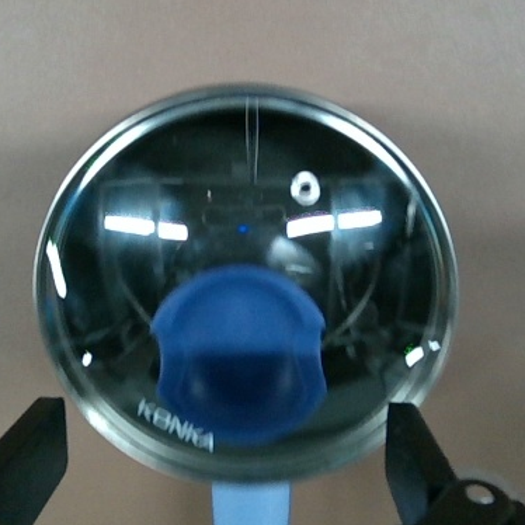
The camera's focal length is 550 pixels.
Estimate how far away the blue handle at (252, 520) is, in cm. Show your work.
Real size ~ 3.6 cm
Edges: (214, 520), (289, 520)
Size in pixels = 289 - 214 = 75 px
Distance = focal length * real size / size in pixels = 550 * 3.6 / 75 = 26.4 cm
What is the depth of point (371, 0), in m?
0.274
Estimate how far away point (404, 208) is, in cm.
22.2
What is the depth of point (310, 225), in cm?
22.4
